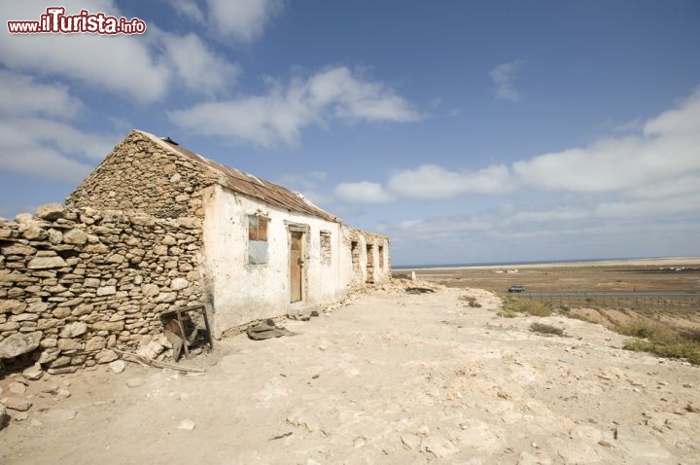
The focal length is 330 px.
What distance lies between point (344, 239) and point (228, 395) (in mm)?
9907

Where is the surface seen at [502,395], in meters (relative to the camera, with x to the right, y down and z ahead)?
(1.99, 2.13, 4.35)

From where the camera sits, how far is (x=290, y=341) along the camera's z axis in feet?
22.6

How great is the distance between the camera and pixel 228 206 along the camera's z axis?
736 centimetres

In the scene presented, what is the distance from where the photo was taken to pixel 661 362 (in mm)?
6227

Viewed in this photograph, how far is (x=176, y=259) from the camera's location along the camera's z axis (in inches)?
249

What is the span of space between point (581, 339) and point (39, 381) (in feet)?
34.9

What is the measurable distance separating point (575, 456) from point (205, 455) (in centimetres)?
347

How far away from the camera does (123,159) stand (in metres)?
8.19

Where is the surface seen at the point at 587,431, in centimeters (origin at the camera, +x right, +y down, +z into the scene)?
(252, 211, 352)

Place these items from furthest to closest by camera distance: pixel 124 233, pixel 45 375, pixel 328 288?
pixel 328 288, pixel 124 233, pixel 45 375

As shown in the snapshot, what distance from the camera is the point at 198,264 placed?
6.75 meters

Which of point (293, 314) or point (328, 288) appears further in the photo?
point (328, 288)

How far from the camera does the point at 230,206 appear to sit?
292 inches

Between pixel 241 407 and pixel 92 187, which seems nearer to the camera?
pixel 241 407

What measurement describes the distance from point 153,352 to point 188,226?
243 centimetres

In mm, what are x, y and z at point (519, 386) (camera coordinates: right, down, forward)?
(2430, 2207, 4766)

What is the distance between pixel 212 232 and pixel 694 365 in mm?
9486

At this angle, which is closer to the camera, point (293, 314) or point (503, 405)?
point (503, 405)

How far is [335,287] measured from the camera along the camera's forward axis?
1268cm

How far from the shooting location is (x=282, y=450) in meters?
3.23

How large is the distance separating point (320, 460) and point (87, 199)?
9.35 m

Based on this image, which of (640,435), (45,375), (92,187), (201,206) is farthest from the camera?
(92,187)
